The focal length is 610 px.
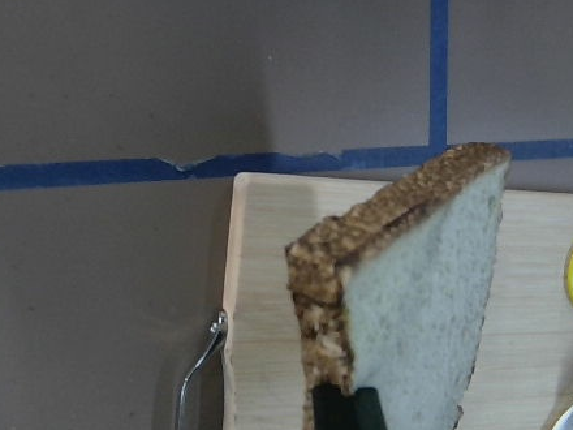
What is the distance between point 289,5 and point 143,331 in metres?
0.16

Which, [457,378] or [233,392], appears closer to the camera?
[457,378]

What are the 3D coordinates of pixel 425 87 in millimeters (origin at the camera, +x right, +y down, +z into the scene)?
(67, -61, 289)

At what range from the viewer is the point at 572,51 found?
1.019 feet

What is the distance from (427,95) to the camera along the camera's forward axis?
0.29 metres

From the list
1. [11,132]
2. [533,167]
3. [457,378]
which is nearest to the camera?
[457,378]

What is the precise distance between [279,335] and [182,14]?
14.5 centimetres

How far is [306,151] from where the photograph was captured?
0.28 meters

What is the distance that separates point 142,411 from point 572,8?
28.9cm

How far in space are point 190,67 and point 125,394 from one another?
14.7cm

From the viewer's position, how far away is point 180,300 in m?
0.27

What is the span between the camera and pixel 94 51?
242mm

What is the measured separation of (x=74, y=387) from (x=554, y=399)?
249 mm

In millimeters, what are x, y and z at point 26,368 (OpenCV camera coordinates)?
(-109, 64, 258)

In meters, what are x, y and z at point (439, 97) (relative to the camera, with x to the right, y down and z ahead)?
(0.074, -0.057, 0.293)

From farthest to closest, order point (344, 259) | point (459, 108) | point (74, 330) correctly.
1. point (459, 108)
2. point (74, 330)
3. point (344, 259)

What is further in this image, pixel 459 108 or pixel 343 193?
pixel 459 108

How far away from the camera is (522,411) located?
325mm

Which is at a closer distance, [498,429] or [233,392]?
[233,392]

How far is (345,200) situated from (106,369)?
13.0 centimetres

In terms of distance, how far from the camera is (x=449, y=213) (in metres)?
0.17

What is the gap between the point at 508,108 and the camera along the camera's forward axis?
1.003ft

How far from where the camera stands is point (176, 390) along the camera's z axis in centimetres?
28.1
